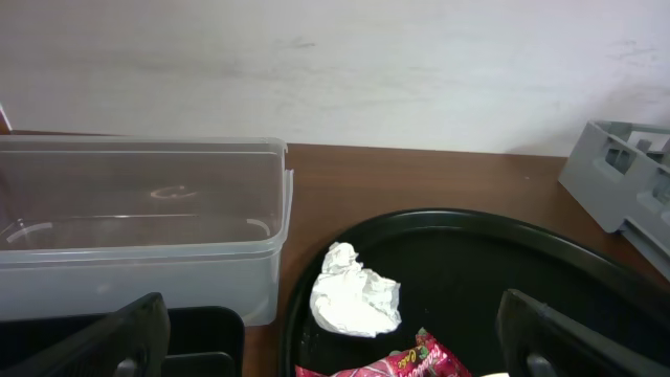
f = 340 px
The fingertips would draw level with the shallow black tray at pixel x=459, y=256 after a forward move of 9.3 inches.
With respect to the gripper tips, the lateral displacement of the shallow black tray at pixel x=459, y=256 is 5.3 inches to the right.
